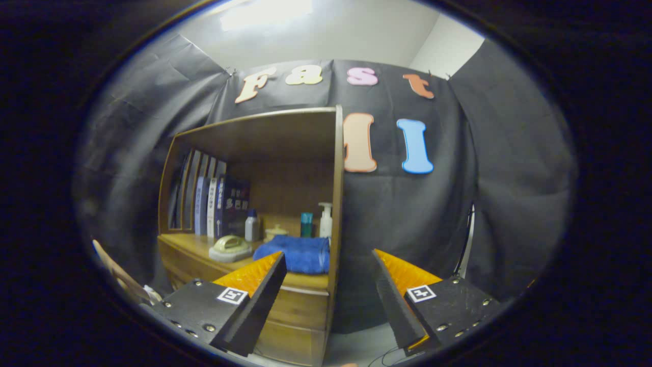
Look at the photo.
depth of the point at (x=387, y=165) 682 mm
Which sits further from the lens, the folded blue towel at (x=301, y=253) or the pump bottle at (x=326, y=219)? the pump bottle
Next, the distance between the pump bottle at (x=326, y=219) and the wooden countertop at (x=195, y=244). 436 mm
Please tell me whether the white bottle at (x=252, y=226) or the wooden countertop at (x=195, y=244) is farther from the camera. the white bottle
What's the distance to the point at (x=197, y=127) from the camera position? 700 mm
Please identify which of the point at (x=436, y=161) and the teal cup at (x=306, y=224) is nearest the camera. the teal cup at (x=306, y=224)
